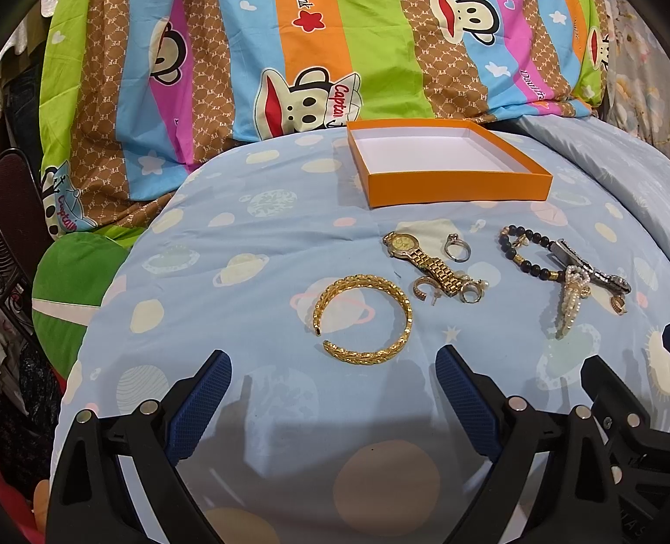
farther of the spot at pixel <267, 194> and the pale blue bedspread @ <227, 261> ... the spot at pixel <267, 194>
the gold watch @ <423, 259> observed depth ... 17.8 centimetres
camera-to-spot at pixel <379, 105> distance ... 43.5 centimetres
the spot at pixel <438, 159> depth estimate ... 29.8 centimetres
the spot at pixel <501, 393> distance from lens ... 7.1 centimetres
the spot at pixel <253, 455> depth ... 10.3 centimetres
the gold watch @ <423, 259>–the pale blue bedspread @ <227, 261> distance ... 15.1 centimetres
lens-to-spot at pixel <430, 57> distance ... 41.4 centimetres
